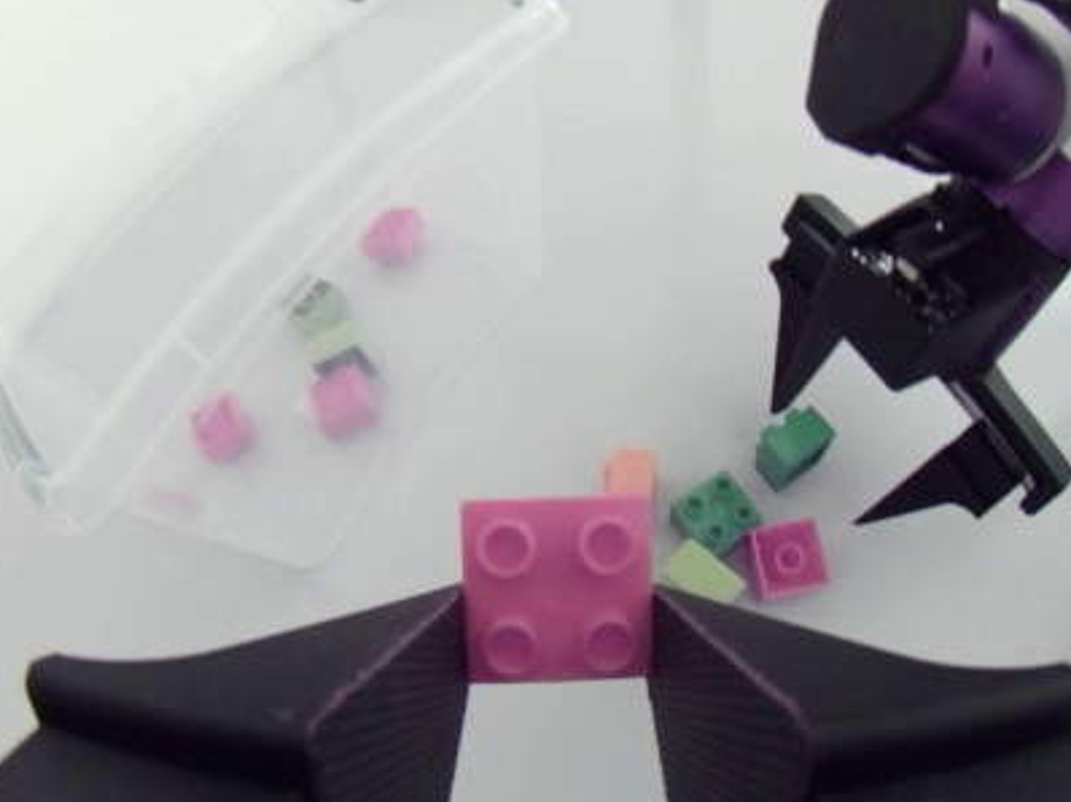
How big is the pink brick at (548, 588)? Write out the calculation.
Actual size ≈ 3.1 cm
Edge pixels: (464, 588), (649, 588)
Size in pixels = 649 − 464 = 185 px
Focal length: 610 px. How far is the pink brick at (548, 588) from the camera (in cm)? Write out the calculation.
Depth = focal length × actual size ÷ size in pixels = 610 × 3.1 ÷ 185 = 10.2 cm
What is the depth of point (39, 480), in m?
0.13
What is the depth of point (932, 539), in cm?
26.2
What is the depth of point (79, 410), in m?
0.24
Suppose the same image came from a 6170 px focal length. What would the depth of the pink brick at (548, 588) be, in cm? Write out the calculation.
Depth = focal length × actual size ÷ size in pixels = 6170 × 3.1 ÷ 185 = 103.4 cm
